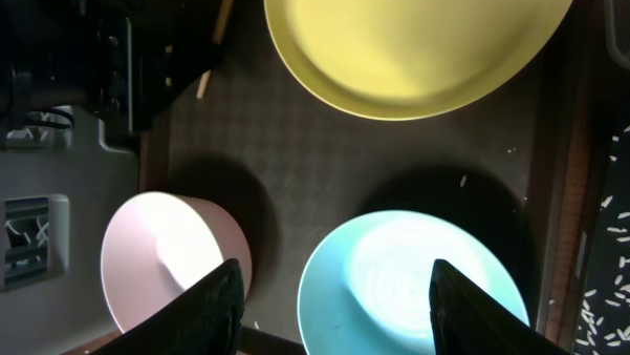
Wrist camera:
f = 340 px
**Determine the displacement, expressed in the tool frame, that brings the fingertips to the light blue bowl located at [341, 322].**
0.2 inches to the right; 4.4 inches down; 3.3 inches forward

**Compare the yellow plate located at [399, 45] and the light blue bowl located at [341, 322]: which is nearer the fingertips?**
the light blue bowl

